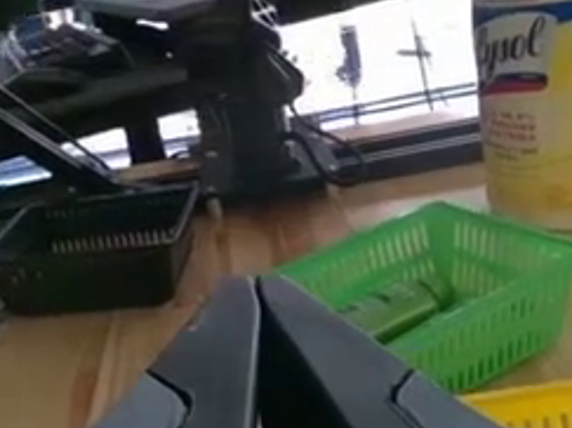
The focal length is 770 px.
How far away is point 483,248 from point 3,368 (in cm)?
31.5

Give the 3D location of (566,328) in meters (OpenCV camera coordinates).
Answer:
(0.154, 0.063, 0.453)

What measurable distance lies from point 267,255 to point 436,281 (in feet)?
0.51

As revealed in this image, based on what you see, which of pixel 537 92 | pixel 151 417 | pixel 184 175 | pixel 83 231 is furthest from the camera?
pixel 184 175

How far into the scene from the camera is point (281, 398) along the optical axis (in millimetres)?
88

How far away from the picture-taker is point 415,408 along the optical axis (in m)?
0.07

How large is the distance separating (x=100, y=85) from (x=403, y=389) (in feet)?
3.26

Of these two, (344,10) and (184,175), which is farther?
(344,10)

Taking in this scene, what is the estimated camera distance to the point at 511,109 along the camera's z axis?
541 mm

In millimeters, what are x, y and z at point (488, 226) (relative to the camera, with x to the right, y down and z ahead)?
(117, 7, 472)

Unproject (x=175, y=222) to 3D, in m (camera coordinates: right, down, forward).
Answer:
(-0.091, 0.006, 0.618)

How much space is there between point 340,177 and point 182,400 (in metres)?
0.64

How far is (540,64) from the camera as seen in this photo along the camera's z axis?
0.52 meters

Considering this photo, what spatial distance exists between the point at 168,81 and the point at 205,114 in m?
0.30

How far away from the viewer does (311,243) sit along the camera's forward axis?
60.6 cm

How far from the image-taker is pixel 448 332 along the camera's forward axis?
384 millimetres

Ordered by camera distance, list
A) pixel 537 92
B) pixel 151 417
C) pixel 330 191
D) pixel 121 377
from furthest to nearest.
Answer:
pixel 330 191 → pixel 537 92 → pixel 121 377 → pixel 151 417

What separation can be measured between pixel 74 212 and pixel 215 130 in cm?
16.5

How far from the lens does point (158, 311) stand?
53.9 centimetres

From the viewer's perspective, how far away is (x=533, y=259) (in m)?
0.45

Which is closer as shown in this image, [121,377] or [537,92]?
[121,377]

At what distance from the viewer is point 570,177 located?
54.3cm

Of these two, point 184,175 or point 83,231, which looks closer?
point 83,231
